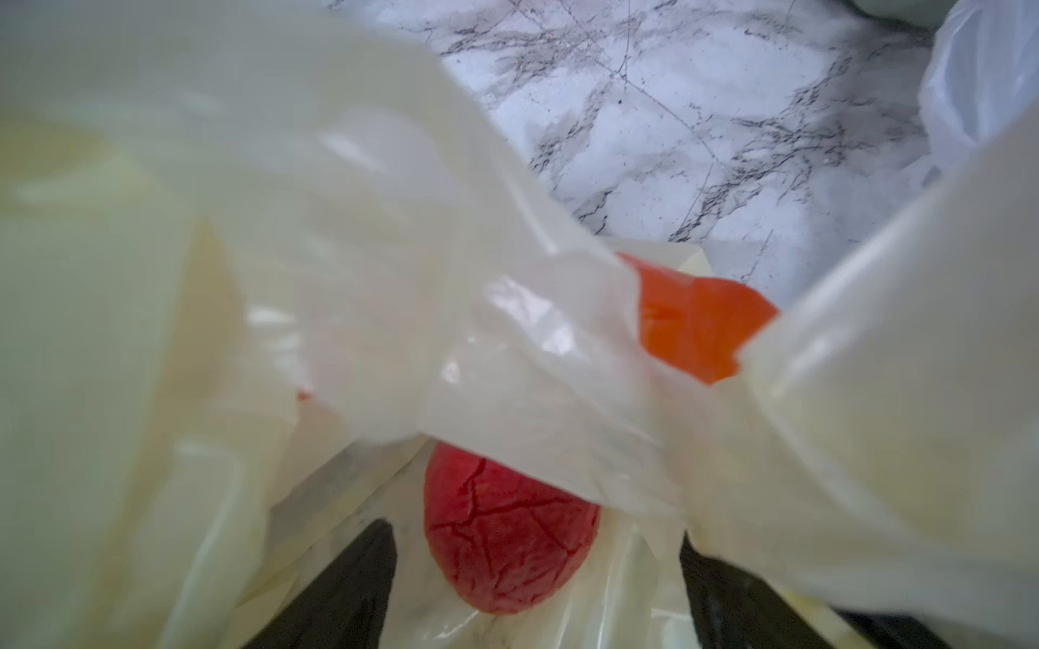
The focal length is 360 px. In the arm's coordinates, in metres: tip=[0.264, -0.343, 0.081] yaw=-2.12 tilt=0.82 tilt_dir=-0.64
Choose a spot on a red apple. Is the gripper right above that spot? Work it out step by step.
Red apple: at (508, 540)
Going straight down, the gripper lands at: (525, 523)
Gap right in the picture: about -0.005 m
Gap up in the picture: about -0.005 m
Picture right, in the arm's axes = (cos(yaw), sin(yaw)) = (cos(-2.12), sin(-2.12)) = (-0.522, -0.853)
Picture up, in the arm's axes = (-sin(yaw), cos(yaw)) = (0.853, -0.522)
Move = gap right * picture right + gap up * picture up = -0.005 * (-0.522, -0.853) + (-0.005) * (0.853, -0.522) = (-0.002, 0.007) m
New position = tip + move = (0.264, -0.343) + (-0.002, 0.007) = (0.262, -0.336) m
Distance to move = sqrt((-0.002)^2 + 0.007^2) = 0.007 m
Lined up (within 0.02 m)? 0.007 < 0.02, so yes
